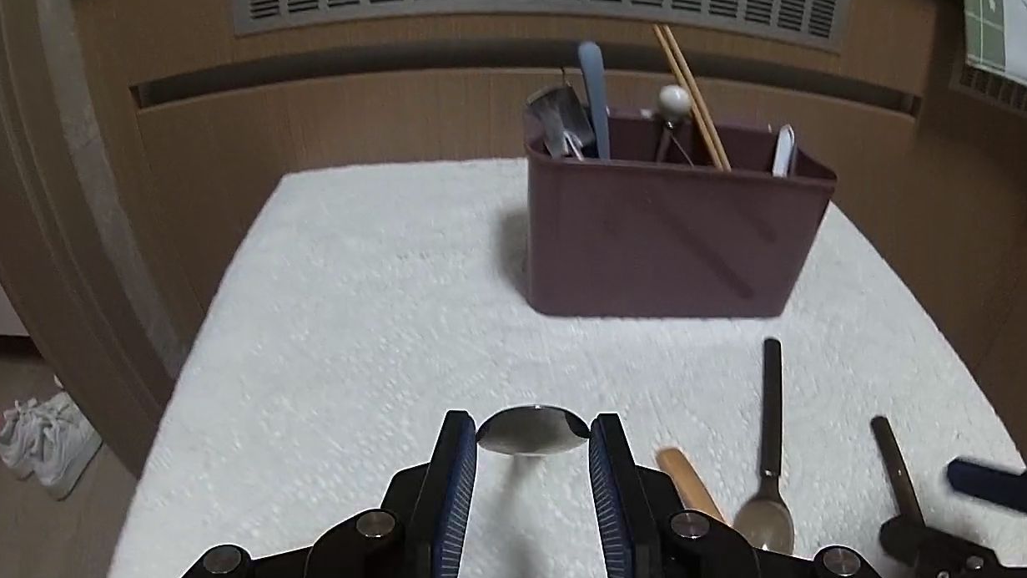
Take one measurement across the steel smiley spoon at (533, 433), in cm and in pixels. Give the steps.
Physical span ~ 1.3 cm
Opposite edges: (533, 405), (533, 456)
Span in the image = 456 - 405 = 51 px
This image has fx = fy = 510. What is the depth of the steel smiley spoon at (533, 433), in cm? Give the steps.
Depth = focal length * physical span / span in the image = 510 * 1.3 / 51 = 13.0 cm
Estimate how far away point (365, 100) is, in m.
0.432
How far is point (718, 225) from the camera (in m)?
0.273
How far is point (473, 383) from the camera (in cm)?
27.1
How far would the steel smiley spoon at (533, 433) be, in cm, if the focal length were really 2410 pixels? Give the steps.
Depth = focal length * physical span / span in the image = 2410 * 1.3 / 51 = 61.4 cm
